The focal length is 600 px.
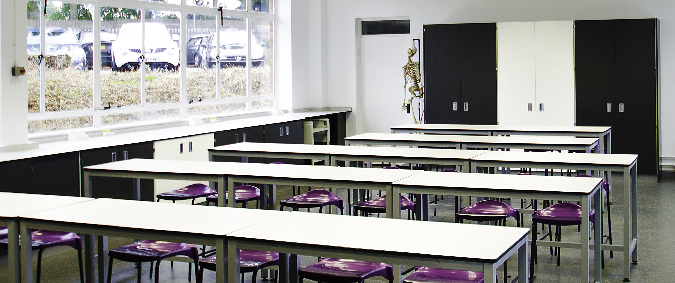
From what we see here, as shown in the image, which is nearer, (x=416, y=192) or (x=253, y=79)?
(x=416, y=192)

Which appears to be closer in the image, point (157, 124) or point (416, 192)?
point (416, 192)

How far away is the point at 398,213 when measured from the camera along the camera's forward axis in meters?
3.62

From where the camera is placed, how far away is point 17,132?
5355 mm

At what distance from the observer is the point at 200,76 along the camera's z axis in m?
8.33

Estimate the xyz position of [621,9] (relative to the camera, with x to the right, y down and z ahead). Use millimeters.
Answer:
(4130, -1923, 8781)

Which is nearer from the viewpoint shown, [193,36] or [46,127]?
[46,127]

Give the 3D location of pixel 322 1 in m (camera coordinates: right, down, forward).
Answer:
(-0.25, -2.37, 10.22)

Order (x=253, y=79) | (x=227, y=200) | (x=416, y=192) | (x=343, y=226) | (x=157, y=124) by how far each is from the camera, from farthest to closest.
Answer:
1. (x=253, y=79)
2. (x=157, y=124)
3. (x=227, y=200)
4. (x=416, y=192)
5. (x=343, y=226)

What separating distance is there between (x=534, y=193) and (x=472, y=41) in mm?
6146

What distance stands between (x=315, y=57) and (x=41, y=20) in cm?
504

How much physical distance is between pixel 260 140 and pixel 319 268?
5219 millimetres

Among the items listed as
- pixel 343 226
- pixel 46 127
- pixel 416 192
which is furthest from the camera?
pixel 46 127

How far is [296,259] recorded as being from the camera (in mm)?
2977

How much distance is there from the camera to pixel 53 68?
20.3 ft

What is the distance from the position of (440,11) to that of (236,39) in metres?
3.34

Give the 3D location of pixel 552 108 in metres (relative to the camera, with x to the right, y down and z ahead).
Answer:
(3.16, -0.49, 8.89)

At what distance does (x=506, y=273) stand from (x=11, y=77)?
445cm

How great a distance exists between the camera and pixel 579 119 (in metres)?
8.76

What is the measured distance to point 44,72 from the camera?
20.0 ft

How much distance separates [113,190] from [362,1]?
5903 mm

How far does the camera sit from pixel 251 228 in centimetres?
261

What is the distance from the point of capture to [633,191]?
467cm
